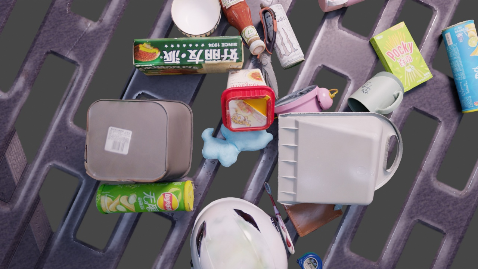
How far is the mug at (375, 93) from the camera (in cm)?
79.9
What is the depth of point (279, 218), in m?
0.829
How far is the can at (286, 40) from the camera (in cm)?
82.3
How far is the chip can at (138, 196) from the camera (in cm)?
79.9
